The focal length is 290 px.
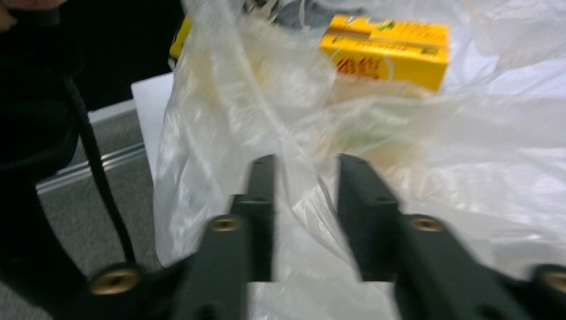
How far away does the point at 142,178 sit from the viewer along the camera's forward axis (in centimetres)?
113.2

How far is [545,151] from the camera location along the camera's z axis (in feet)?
0.745

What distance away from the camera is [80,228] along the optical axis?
1.023 m

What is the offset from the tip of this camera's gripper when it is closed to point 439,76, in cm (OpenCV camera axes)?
(6.5, -4.6, 2.4)

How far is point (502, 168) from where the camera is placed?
0.725ft

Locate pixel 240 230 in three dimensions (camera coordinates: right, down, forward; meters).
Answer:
(-0.010, 0.016, 0.067)

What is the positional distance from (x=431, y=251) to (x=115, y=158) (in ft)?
4.482

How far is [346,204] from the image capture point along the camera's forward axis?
3.58 inches

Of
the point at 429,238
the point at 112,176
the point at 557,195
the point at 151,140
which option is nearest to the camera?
the point at 429,238

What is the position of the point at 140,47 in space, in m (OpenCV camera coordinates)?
(-0.535, -0.425, 1.090)

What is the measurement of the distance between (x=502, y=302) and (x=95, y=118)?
61.50 inches

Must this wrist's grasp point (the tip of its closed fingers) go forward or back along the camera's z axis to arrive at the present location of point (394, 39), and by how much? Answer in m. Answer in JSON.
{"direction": "forward", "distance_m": 0.035}

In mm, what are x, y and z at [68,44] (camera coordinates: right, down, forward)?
(-146, -79, 197)

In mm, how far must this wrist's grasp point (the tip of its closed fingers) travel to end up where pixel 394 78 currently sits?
77

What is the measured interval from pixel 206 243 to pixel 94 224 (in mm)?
1189

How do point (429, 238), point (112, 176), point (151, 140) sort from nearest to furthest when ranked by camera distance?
point (429, 238) → point (151, 140) → point (112, 176)

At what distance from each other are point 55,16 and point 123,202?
1.025 metres

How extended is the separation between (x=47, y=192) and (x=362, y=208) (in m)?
1.438

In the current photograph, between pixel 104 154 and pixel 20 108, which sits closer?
pixel 20 108

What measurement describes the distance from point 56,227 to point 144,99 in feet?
3.359

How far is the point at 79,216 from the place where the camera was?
1057 millimetres

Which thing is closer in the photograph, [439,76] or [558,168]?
[439,76]

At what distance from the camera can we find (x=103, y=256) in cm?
94.7

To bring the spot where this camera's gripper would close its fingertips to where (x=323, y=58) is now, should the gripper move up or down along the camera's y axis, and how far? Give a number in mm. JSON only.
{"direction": "up", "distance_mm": 60}

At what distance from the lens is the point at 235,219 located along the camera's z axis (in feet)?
0.230

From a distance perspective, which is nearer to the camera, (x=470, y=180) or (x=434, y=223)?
(x=434, y=223)

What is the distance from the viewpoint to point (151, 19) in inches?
40.39
